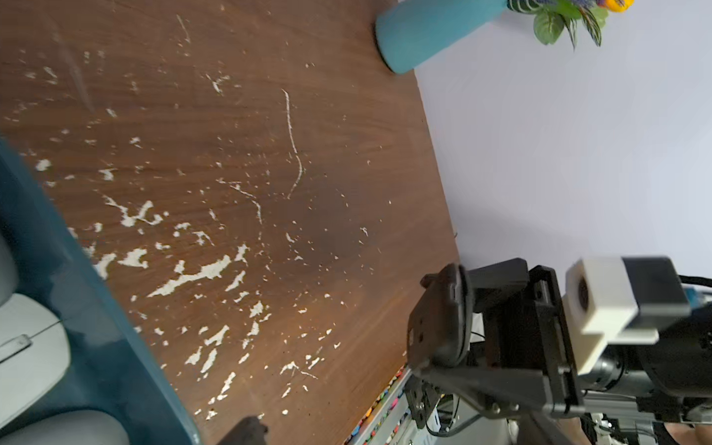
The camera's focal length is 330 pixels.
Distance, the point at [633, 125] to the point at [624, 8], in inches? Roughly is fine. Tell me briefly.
Approximately 8 in.

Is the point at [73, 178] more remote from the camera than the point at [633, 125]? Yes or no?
no

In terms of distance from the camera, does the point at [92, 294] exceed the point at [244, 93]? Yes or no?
no

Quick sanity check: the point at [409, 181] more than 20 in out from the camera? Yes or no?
yes

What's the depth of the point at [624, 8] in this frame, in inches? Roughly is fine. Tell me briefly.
Close to 18 in.

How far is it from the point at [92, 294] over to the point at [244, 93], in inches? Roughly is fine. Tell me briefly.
About 9 in apart.

